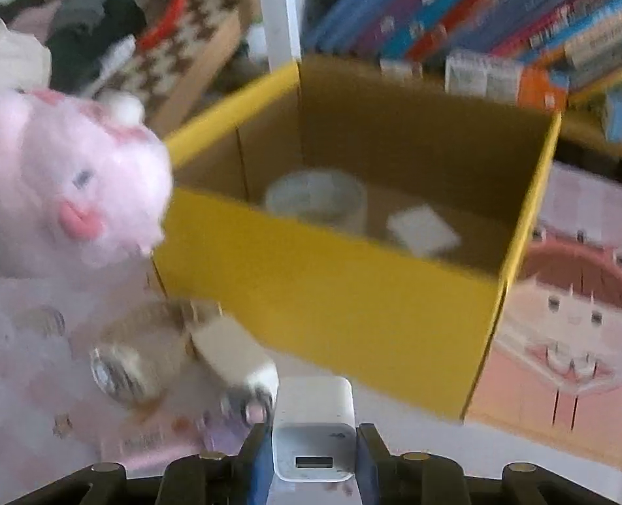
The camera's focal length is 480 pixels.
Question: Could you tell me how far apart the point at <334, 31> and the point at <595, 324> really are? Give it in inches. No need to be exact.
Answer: 20 in

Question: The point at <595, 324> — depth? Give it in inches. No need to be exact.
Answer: 13 in

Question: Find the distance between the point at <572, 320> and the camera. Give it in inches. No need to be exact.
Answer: 13 in

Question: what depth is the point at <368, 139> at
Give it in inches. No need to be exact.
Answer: 17 in

